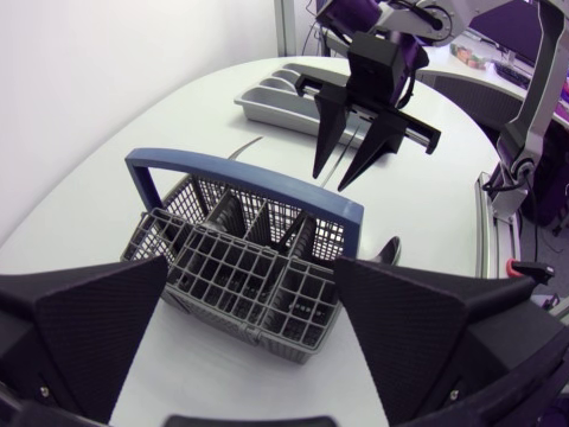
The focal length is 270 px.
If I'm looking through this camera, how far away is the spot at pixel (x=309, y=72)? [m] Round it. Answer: Approximately 0.71 m
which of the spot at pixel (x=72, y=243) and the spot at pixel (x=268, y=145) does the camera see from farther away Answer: The spot at pixel (x=268, y=145)
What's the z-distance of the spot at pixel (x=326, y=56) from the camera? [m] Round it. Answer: Approximately 1.38 m
